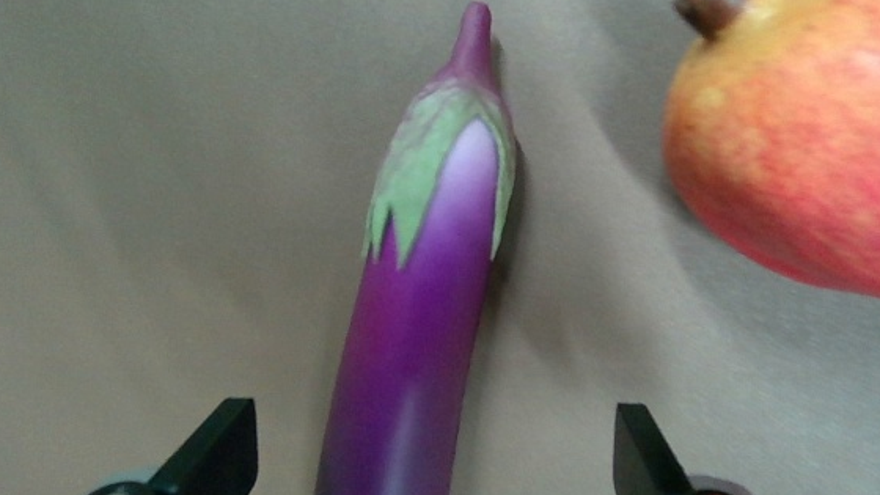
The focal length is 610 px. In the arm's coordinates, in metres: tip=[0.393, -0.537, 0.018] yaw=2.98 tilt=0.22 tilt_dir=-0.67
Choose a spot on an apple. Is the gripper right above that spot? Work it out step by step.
Apple: pixel (832, 115)
Going straight down, the gripper lands at: (436, 438)
Offset right in the picture ≈ 0.083 m
Offset up in the picture ≈ 0.075 m
Picture right, in the arm's axes = (cos(yaw), sin(yaw)) = (cos(2.98), sin(2.98)) = (-0.987, 0.161)
Picture up, in the arm's axes = (-sin(yaw), cos(yaw)) = (-0.161, -0.987)
Move = offset right × picture right + offset up × picture up = 0.083 × (-0.987, 0.161) + 0.075 × (-0.161, -0.987) = (-0.094, -0.061) m
New position = tip + move = (0.393, -0.537) + (-0.094, -0.061) = (0.299, -0.598) m
Length of the move = √((-0.094)² + (-0.061)²) = 0.112 m
Lined up (within 0.02 m)? 0.112 ≥ 0.02, so no
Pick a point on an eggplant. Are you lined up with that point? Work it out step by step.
Eggplant: pixel (415, 343)
Going straight down, the gripper lands at: (436, 438)
Offset right in the picture ≈ 0.000 m
Offset up in the picture ≈ 0.029 m
Picture right, in the arm's axes = (cos(yaw), sin(yaw)) = (cos(2.98), sin(2.98)) = (-0.987, 0.161)
Picture up, in the arm's axes = (-sin(yaw), cos(yaw)) = (-0.161, -0.987)
Move = offset right × picture right + offset up × picture up = 0.000 × (-0.987, 0.161) + 0.029 × (-0.161, -0.987) = (-0.005, -0.029) m
New position = tip + move = (0.393, -0.537) + (-0.005, -0.029) = (0.388, -0.566) m
Length of the move = √((-0.005)² + (-0.029)²) = 0.029 m
Lined up (within 0.02 m)? 0.029 ≥ 0.02, so no
